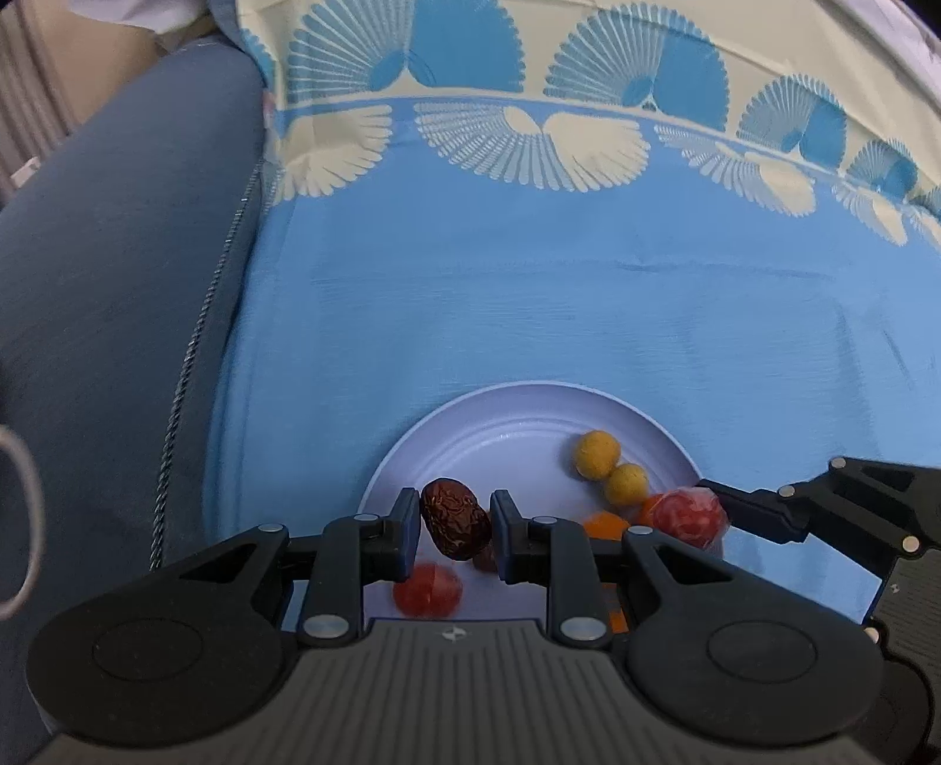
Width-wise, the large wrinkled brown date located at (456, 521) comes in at 0.019m.
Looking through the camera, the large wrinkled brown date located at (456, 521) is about 0.133m away.
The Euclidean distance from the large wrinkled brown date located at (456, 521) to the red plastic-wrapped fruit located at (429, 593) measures 0.080m.
